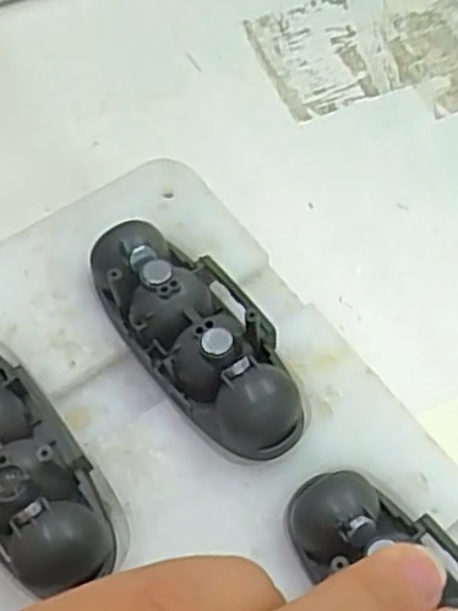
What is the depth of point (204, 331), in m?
0.15
